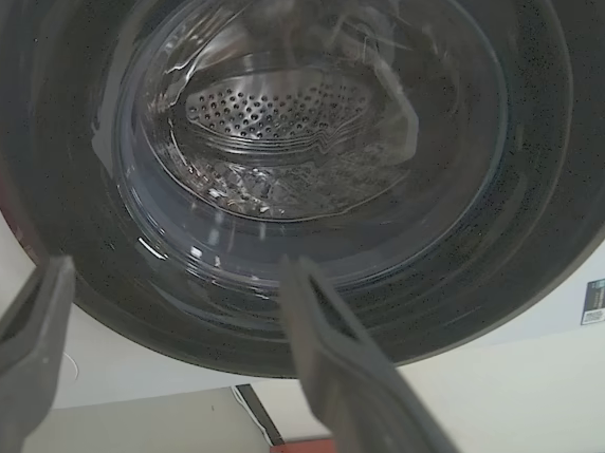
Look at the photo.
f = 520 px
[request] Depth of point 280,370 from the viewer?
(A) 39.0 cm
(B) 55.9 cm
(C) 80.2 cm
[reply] B
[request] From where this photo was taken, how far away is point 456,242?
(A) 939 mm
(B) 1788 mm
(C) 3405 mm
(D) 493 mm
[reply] D
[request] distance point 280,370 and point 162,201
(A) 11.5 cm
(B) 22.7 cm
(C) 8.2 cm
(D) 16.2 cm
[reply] B
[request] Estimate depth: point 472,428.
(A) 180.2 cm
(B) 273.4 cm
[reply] A
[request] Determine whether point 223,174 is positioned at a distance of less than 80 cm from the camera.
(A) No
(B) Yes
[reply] B
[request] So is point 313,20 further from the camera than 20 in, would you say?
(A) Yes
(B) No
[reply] B
